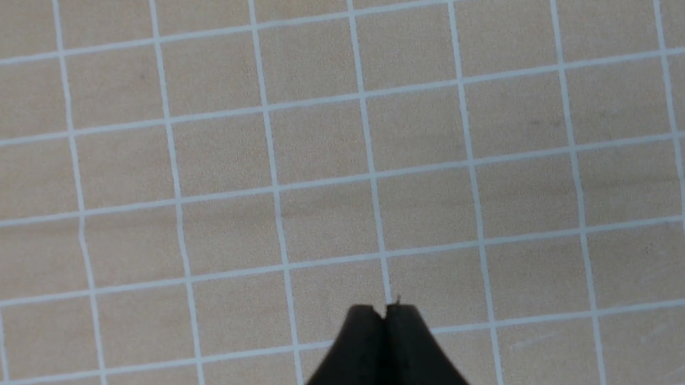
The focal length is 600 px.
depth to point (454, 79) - 28.9 centimeters
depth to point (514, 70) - 28.7 centimeters
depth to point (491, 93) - 28.8 centimeters
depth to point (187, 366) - 29.6 centimeters
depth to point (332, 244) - 29.2 centimeters
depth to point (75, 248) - 30.2 centimeters
